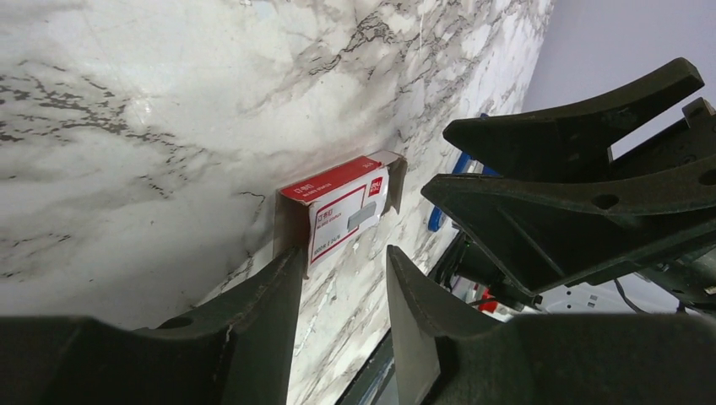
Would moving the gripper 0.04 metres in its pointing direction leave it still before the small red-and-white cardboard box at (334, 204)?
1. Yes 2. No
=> 2
